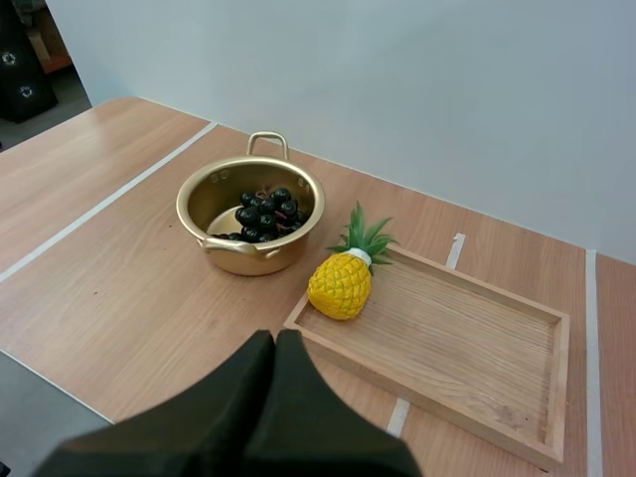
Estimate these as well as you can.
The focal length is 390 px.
Question: Where in the image can you see a wooden tray? Answer "none" if you can't see it.
Answer: (447, 342)

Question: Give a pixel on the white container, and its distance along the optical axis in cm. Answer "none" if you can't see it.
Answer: none

Question: More than 20 centimetres between the camera and the point at (108, 409)?
Answer: Yes.

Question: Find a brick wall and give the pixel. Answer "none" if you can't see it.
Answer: none

Question: Is there a toy pineapple in this image?
Answer: Yes.

